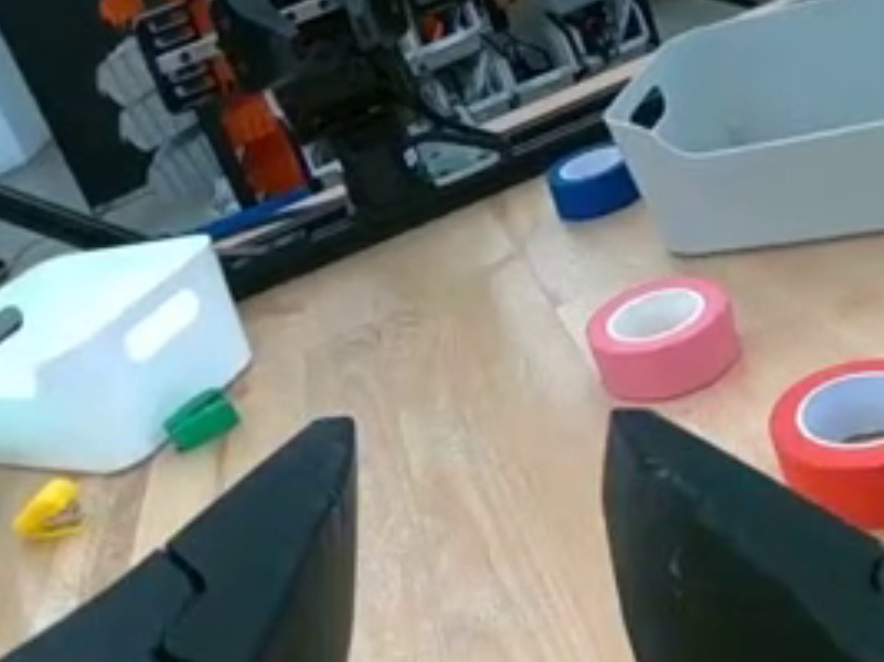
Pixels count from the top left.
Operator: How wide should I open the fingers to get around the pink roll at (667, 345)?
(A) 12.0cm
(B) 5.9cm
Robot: B
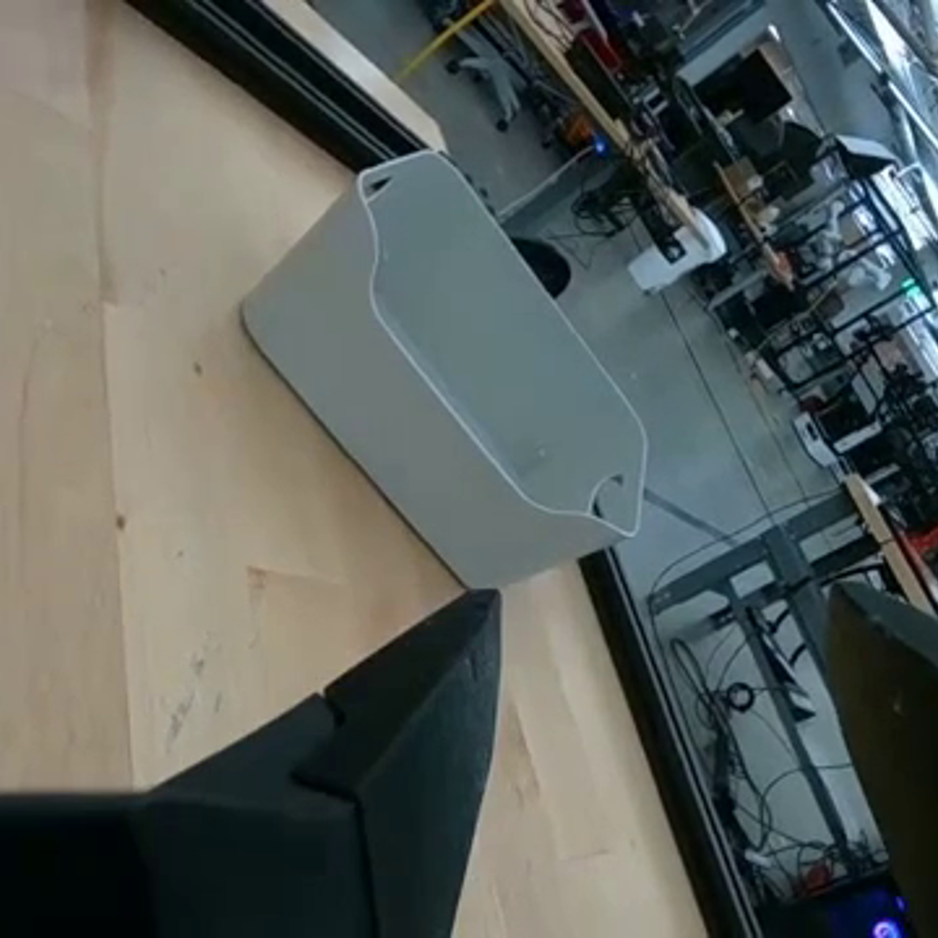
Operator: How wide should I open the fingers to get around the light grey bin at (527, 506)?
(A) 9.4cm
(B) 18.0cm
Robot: B
